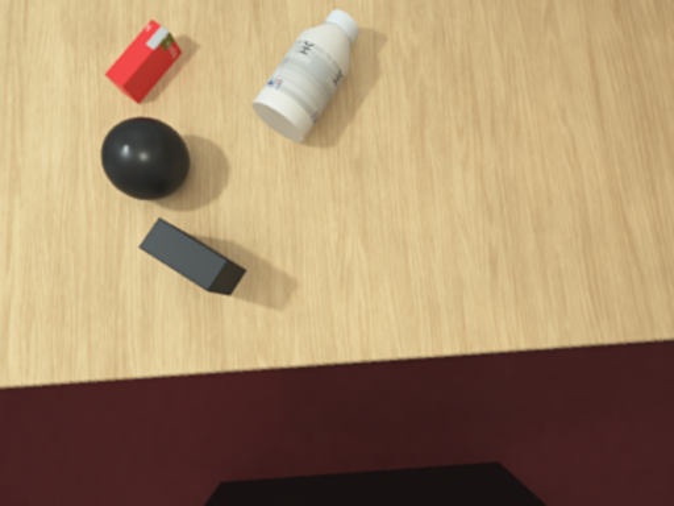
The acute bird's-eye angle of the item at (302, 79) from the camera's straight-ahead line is 34 degrees.
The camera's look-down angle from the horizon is 82 degrees.
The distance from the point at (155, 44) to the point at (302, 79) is 5.3 inches.
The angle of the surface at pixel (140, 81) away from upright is 0 degrees.
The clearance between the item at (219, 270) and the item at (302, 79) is 4.7 inches.
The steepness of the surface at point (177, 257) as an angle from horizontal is 0 degrees.
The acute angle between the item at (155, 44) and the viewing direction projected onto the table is 38 degrees.
